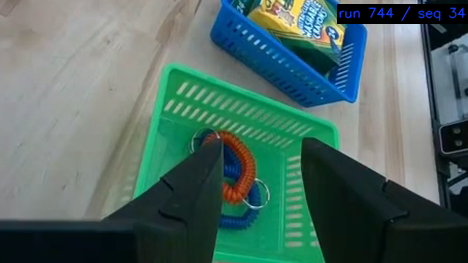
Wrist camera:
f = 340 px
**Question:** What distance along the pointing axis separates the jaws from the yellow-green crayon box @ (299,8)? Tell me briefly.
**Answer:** Around 23.7 cm forward.

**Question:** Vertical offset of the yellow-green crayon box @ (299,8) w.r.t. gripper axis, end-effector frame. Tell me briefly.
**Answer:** 2.0 cm up relative to the gripper axis.

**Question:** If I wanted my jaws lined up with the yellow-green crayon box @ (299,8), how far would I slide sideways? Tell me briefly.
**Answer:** Should be 5.2 cm right.

